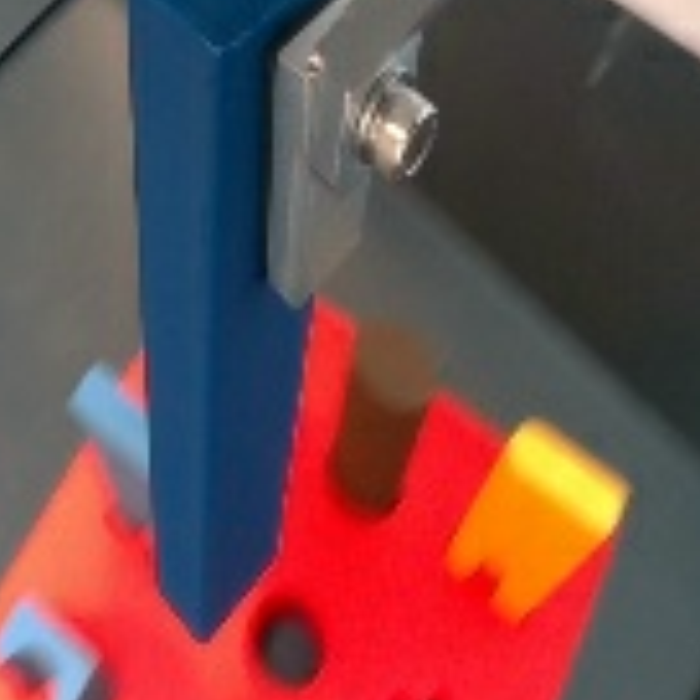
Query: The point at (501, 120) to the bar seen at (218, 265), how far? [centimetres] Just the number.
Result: 33.5
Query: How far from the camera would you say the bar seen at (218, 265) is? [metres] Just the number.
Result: 0.138
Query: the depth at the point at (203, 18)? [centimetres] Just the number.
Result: 11.3
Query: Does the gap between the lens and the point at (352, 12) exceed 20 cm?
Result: nope
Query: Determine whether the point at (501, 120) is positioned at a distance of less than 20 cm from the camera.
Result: nope
